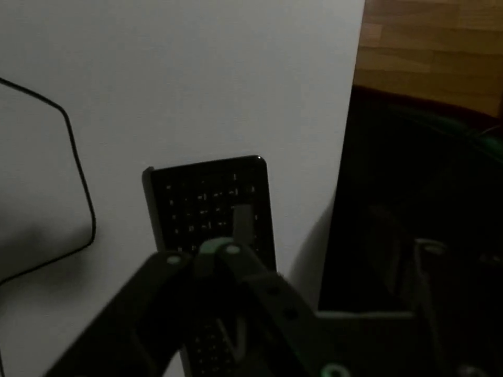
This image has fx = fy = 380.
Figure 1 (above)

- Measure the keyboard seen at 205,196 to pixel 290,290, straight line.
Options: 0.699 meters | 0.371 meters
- 0.371 meters
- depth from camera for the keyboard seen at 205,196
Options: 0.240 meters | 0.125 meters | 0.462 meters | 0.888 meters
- 0.462 meters
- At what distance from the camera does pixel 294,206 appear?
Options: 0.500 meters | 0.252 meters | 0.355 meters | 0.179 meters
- 0.500 meters
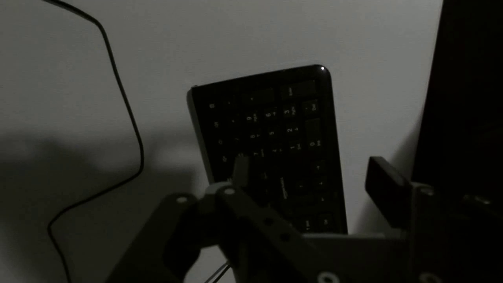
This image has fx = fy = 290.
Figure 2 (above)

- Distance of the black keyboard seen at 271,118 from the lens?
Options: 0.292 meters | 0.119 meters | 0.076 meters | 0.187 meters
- 0.292 meters
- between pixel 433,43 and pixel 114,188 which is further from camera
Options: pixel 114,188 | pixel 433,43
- pixel 114,188
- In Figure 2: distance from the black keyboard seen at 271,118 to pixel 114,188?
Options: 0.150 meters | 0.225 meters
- 0.225 meters
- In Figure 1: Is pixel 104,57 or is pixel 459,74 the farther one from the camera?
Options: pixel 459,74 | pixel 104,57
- pixel 459,74
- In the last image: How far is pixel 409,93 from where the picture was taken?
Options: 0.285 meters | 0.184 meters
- 0.285 meters
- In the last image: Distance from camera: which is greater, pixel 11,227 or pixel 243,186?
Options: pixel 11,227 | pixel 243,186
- pixel 11,227
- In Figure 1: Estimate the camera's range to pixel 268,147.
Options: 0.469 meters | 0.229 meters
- 0.469 meters
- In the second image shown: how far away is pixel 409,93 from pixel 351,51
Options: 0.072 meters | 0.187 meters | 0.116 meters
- 0.072 meters
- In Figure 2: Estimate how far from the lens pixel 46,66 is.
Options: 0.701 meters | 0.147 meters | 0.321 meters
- 0.321 meters
